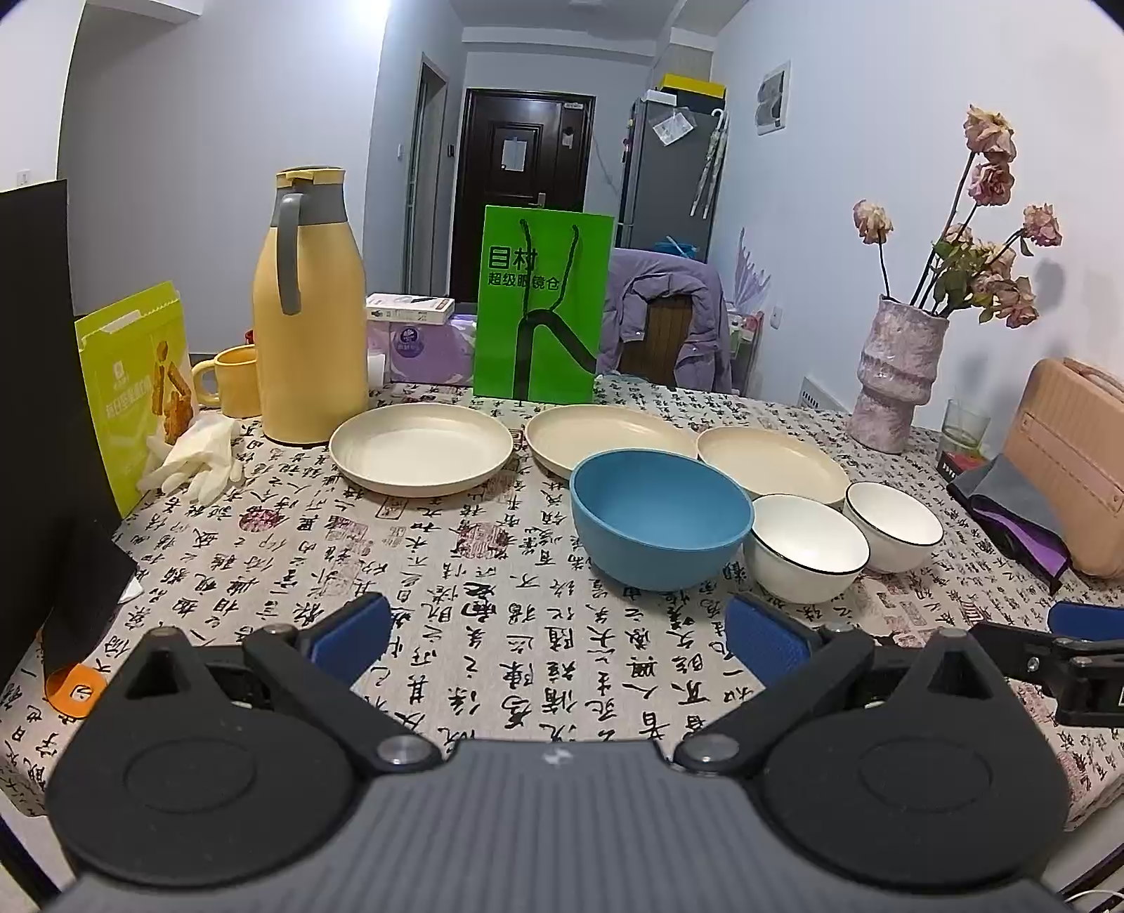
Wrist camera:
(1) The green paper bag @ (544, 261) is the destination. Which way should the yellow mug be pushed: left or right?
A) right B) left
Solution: A
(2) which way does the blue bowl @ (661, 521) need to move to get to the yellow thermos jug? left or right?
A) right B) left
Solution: B
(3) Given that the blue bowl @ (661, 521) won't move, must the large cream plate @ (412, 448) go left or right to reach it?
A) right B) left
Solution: A
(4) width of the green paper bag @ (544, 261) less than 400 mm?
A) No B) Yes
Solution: B
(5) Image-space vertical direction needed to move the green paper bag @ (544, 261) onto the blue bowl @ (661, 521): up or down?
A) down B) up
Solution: A
